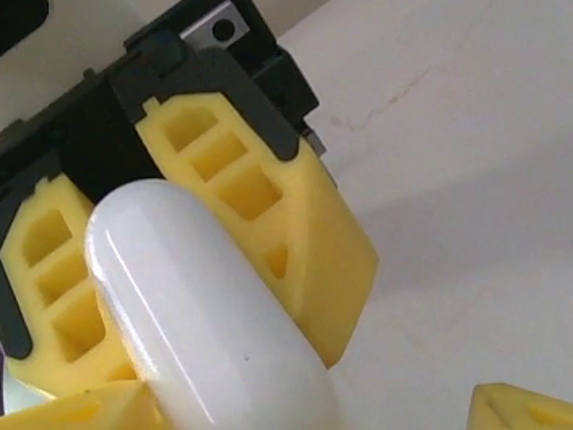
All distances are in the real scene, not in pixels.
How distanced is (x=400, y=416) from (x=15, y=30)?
33.6cm

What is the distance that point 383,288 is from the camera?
454mm

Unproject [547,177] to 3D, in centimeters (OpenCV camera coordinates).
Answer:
(17.9, -2.6, 43.0)

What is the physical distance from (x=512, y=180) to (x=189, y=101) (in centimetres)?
35.9

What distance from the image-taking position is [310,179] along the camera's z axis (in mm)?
115

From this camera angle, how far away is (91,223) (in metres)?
0.103

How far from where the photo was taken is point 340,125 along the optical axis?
570 mm

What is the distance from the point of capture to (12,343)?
12.0 centimetres

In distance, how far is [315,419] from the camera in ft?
0.286

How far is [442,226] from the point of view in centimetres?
45.5

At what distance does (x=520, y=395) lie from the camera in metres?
0.085

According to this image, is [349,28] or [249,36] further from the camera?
[349,28]

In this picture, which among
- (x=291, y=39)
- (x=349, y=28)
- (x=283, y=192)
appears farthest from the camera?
(x=291, y=39)

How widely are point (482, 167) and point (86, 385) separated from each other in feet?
1.314

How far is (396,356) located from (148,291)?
35.0 cm

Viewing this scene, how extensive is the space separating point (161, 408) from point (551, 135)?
0.418 m

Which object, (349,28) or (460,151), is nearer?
(460,151)

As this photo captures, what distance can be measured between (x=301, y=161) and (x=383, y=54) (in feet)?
1.650

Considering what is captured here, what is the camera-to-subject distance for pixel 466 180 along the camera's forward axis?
0.465 metres

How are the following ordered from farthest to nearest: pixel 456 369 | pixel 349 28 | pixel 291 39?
pixel 291 39 → pixel 349 28 → pixel 456 369

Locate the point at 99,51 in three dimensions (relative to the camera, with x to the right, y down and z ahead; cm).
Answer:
(-4.7, -4.2, 16.1)

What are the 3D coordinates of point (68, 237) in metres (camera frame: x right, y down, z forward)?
(-0.044, 0.004, 0.130)

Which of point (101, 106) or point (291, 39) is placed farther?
point (291, 39)
